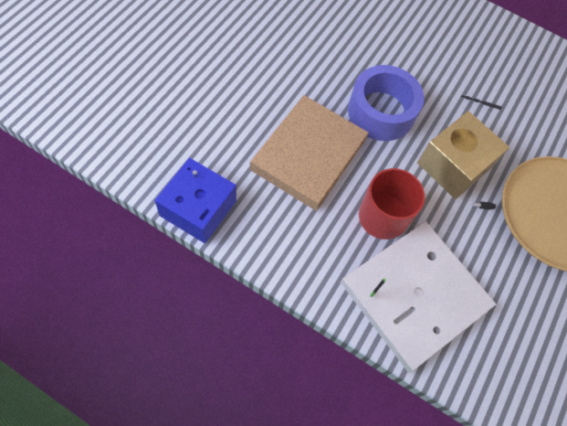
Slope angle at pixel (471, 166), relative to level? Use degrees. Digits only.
0

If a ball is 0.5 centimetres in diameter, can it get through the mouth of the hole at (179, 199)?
Yes.

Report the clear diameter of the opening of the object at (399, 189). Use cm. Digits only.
6.8

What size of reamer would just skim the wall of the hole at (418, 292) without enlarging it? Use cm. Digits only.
1.3

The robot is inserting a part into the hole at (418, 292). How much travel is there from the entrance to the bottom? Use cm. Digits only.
0.4

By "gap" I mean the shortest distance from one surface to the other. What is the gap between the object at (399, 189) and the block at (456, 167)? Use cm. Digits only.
6.6

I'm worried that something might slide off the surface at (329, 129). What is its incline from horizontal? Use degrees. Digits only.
0

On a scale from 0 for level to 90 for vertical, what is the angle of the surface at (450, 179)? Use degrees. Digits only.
90

